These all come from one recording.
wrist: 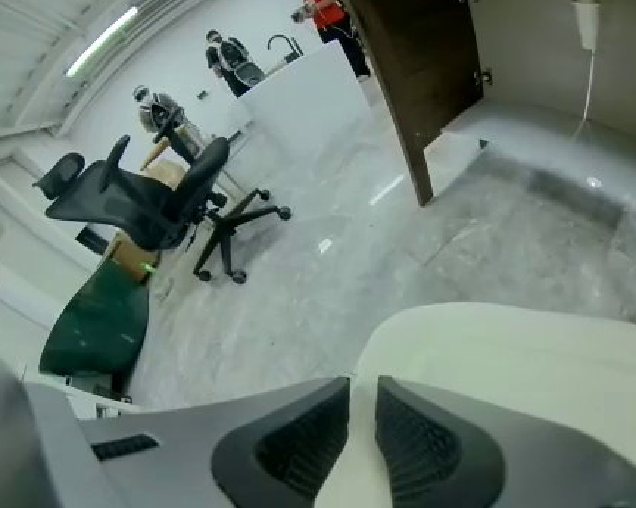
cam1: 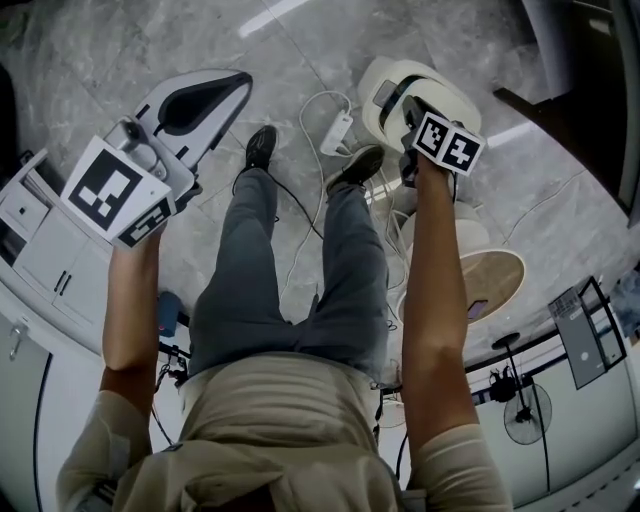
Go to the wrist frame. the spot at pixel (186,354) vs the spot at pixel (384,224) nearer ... the spot at pixel (384,224)
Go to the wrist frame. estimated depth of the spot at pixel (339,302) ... 703 millimetres
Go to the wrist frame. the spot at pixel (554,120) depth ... 356 millimetres
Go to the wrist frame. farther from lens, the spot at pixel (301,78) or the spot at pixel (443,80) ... the spot at pixel (301,78)
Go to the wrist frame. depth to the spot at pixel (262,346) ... 790 millimetres
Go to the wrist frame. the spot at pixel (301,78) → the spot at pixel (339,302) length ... 1425 millimetres
